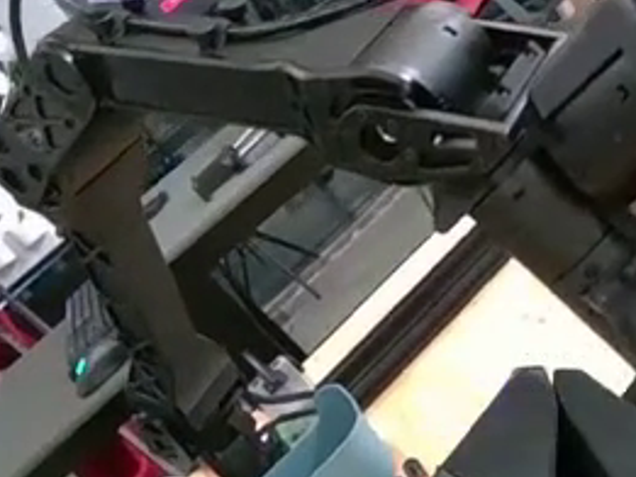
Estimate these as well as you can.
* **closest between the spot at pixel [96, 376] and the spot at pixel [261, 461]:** spot at pixel [261, 461]
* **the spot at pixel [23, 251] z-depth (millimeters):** 2797
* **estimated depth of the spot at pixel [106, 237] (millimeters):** 524
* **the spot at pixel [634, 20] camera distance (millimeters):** 252
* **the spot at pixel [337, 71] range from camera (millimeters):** 327
